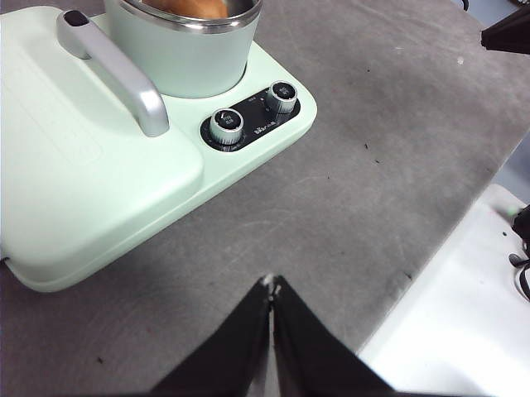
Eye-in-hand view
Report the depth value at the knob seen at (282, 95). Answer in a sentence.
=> The knob seen at (282, 95) sits 41.9 cm from the camera.
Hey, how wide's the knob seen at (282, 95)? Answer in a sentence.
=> To grasp the knob seen at (282, 95), the gripper must open about 3.3 cm.
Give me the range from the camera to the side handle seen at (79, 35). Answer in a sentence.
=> From where the picture was taken, the side handle seen at (79, 35) is about 31.7 cm away.
